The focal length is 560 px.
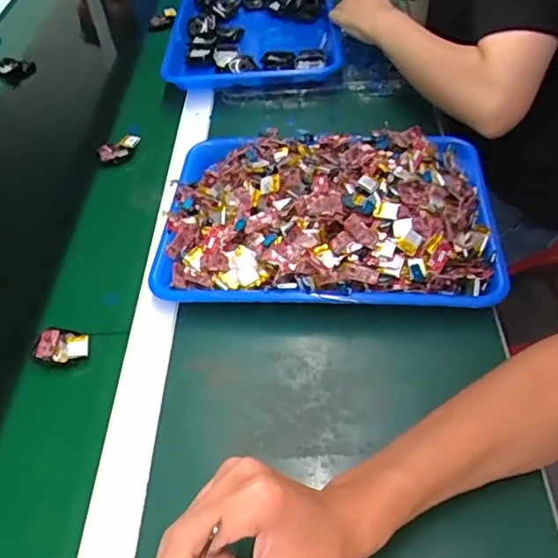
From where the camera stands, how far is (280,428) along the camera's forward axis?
45.7 cm

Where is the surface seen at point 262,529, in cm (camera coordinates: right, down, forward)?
(-0.9, 13.5, 30.2)

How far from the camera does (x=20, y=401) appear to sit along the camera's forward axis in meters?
0.492

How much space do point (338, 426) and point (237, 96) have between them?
1.647 ft

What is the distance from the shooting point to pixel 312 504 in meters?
0.330

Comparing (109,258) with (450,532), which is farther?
(109,258)

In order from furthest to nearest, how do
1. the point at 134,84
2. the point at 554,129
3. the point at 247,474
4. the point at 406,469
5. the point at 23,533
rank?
the point at 134,84, the point at 554,129, the point at 23,533, the point at 406,469, the point at 247,474

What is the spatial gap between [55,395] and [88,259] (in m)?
0.151

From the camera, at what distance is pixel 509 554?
0.382m

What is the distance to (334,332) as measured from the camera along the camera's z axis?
504mm

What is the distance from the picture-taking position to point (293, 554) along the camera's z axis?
0.309m

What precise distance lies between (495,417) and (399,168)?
0.288 m

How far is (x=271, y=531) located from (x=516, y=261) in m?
0.736

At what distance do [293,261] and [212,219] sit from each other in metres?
0.104

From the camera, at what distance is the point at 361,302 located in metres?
0.497

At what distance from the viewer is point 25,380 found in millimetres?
506

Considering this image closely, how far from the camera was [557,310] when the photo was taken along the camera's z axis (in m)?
1.160

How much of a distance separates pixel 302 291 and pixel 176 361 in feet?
0.419

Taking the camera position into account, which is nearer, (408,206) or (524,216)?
(408,206)

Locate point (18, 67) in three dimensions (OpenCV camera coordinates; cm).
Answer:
(-41.9, -34.0, 90.0)

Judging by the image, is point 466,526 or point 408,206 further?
point 408,206

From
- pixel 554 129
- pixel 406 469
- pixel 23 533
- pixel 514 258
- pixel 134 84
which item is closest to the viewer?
pixel 406 469

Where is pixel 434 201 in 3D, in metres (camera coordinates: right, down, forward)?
(0.145, -0.072, 0.525)
